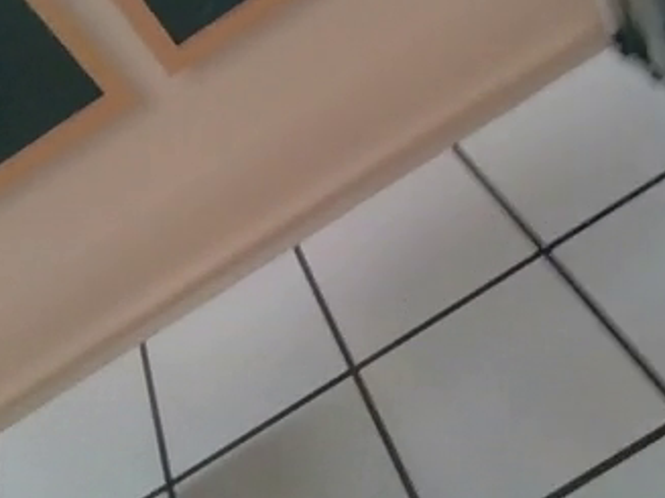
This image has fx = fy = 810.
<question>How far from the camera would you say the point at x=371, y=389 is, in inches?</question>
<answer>13.8 in</answer>
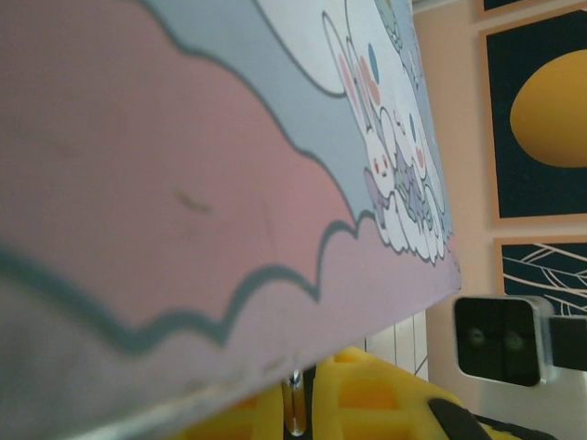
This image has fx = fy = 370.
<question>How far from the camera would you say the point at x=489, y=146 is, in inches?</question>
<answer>23.4 in</answer>
